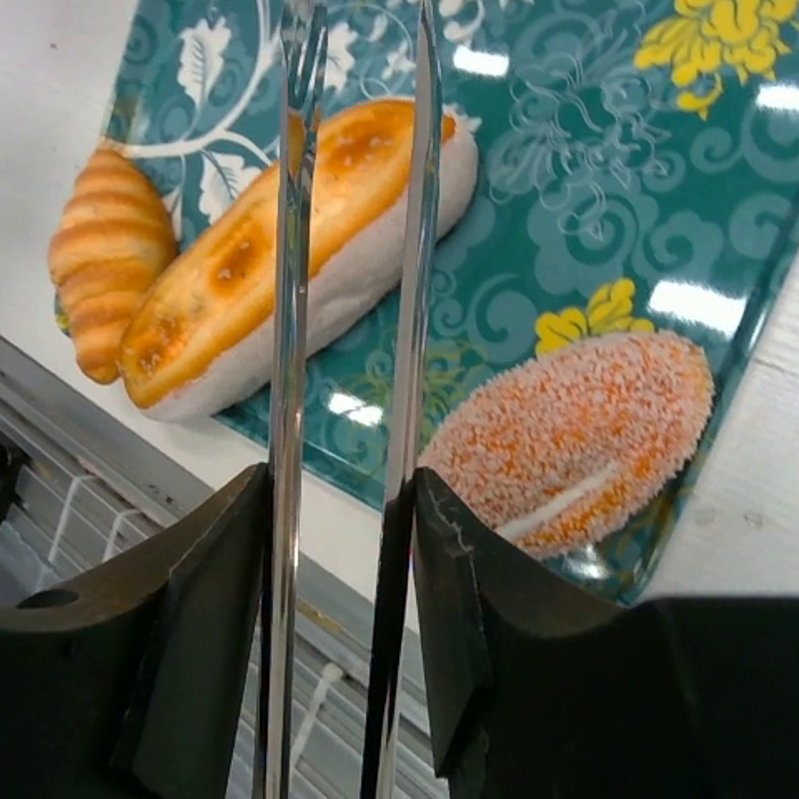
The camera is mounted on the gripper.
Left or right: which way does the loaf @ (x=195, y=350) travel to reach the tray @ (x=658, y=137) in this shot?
right

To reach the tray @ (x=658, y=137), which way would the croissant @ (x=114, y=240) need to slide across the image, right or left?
right

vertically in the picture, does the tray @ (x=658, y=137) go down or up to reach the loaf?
down

